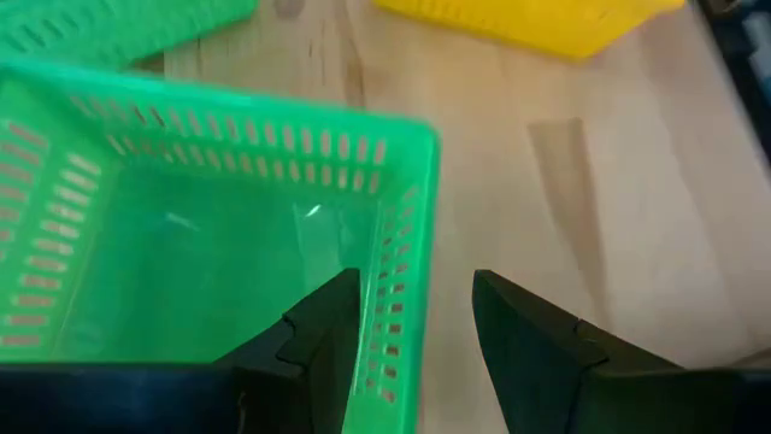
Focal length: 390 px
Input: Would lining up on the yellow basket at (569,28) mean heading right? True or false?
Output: True.
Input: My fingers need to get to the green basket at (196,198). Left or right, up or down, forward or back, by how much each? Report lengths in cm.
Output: Roughly 9.8 cm to the left, 0.4 cm up and 7.3 cm forward.
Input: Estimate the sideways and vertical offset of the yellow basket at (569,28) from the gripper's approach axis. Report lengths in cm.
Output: To center the yellow basket at (569,28) on the tool axis, the gripper moves 8.1 cm to the right and 8.0 cm up.
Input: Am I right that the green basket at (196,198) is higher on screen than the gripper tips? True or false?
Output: True.
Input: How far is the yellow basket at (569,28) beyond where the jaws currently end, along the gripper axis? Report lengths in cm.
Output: 12.2 cm from the fingertips.
